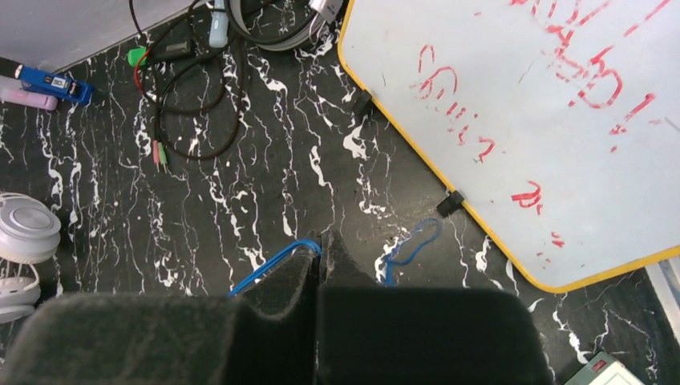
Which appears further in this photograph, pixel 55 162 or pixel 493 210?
pixel 55 162

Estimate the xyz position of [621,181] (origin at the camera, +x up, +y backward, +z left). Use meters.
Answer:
(0.010, -0.237, -0.194)

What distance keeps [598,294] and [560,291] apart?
6.3cm

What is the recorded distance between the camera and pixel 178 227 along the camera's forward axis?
0.47 m

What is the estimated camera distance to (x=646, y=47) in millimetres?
200

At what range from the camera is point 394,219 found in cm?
39.8

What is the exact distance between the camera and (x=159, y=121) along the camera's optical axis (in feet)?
1.66

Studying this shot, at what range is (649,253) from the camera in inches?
9.50

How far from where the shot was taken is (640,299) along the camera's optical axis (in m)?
0.33

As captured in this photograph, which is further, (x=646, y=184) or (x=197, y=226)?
(x=197, y=226)

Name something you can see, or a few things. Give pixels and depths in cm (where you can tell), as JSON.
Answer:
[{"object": "thin blue cord", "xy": [269, 264]}, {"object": "yellow-rimmed whiteboard", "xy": [546, 121], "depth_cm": 26.0}, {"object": "coiled black cable", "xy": [193, 104]}]

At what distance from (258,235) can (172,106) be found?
23.7cm

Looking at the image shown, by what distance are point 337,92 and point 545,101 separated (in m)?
0.25

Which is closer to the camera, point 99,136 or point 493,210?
point 493,210

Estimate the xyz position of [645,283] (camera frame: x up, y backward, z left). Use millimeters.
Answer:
(-84, -329, -292)

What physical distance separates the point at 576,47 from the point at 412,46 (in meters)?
0.14

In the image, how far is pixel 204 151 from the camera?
18.80 inches

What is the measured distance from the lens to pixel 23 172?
0.56 metres
